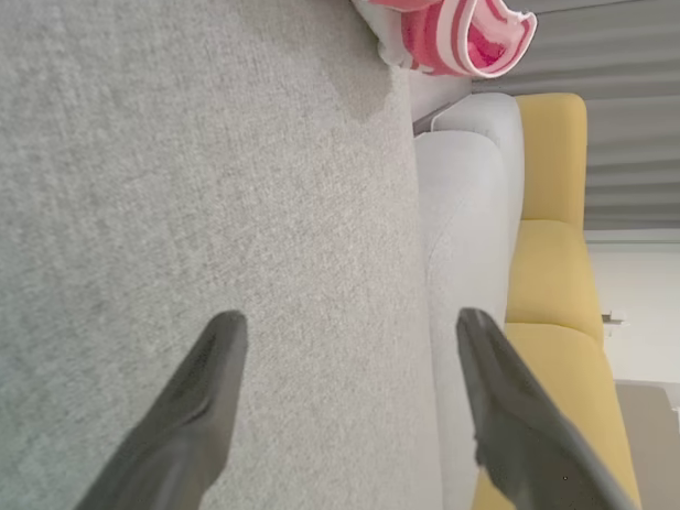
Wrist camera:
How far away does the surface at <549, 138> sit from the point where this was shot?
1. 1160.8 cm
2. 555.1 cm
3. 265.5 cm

3

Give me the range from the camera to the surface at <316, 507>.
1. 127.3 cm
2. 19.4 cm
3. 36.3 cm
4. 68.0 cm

2

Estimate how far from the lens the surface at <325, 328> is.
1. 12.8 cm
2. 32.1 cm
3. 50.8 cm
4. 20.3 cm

4

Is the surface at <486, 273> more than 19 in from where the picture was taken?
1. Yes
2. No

1

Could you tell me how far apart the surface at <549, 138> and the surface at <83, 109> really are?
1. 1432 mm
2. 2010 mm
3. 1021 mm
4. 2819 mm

4

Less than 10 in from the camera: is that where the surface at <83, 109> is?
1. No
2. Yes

2

